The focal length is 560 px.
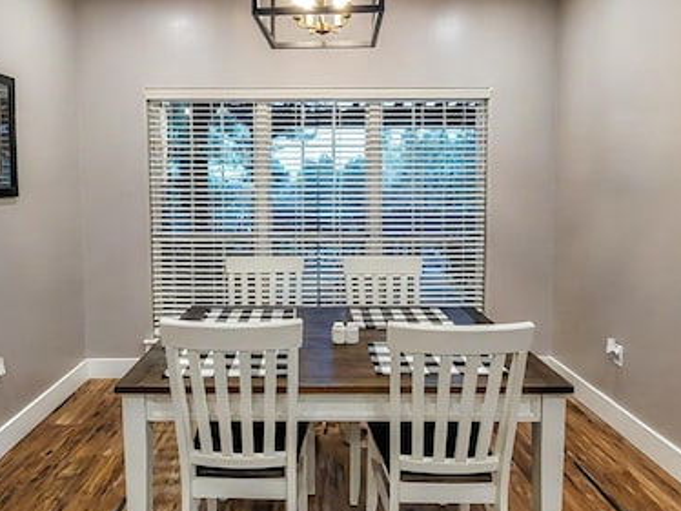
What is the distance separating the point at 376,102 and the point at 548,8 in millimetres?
1394

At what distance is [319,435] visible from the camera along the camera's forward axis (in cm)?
335

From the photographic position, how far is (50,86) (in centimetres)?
347

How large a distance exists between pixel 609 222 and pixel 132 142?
3215mm

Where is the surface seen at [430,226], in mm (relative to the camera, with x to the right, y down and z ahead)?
(653, -221, 4168)

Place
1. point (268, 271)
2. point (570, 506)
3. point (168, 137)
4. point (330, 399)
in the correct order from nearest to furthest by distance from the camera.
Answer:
1. point (330, 399)
2. point (570, 506)
3. point (268, 271)
4. point (168, 137)

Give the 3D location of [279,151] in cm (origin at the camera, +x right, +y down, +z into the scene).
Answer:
(-45, -76, 401)

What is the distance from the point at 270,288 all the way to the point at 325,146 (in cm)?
125

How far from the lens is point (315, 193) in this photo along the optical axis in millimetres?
4074

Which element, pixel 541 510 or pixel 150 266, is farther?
pixel 150 266

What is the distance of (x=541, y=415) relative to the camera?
1963 millimetres

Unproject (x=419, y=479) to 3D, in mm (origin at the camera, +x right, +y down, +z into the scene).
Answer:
(258, 742, 1914)

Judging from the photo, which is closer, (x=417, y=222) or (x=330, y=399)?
(x=330, y=399)

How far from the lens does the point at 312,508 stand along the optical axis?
257 cm

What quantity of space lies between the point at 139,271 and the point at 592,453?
3124 mm

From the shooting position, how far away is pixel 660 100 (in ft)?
9.69

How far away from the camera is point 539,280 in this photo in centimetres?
424

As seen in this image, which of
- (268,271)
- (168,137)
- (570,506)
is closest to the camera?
(570,506)

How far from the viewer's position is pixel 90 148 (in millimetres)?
3916

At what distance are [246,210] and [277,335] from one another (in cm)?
249

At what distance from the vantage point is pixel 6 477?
9.07 feet

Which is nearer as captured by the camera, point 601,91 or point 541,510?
point 541,510

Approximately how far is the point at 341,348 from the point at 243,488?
2.28 ft
